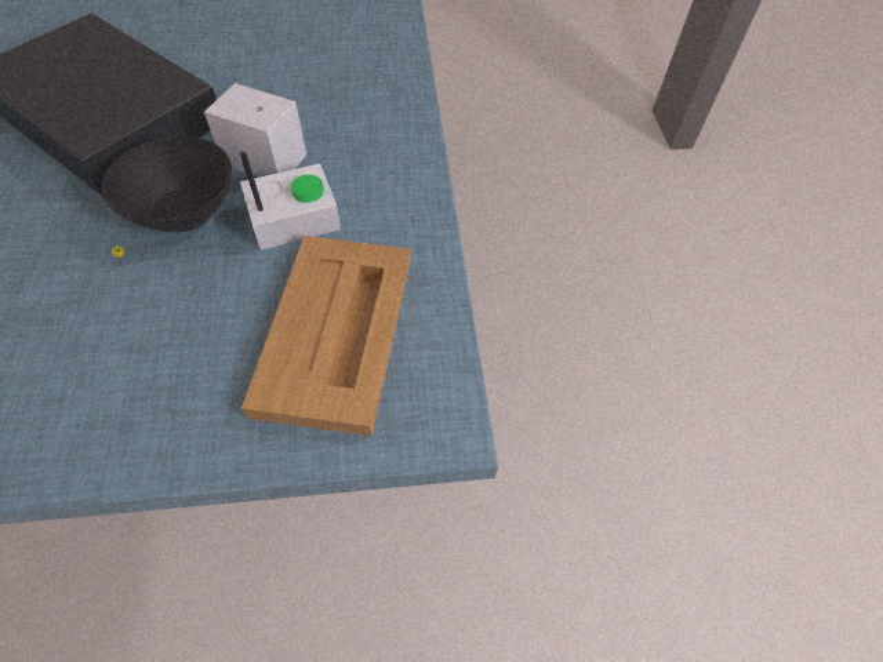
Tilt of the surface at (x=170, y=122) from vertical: 0 deg
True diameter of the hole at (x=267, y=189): 3.2 cm
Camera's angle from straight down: 34 deg
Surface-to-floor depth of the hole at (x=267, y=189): 0.3 cm
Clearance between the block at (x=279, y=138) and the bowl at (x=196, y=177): 1.4 cm
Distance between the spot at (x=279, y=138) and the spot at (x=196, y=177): 10.2 cm
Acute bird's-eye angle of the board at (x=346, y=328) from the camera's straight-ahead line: 6 deg
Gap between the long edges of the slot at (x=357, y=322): 2.3 cm
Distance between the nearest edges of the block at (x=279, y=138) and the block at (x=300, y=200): 2.2 cm
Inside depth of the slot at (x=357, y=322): 1.7 cm
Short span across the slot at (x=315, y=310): 2.3 cm
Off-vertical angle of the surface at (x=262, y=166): 0 deg
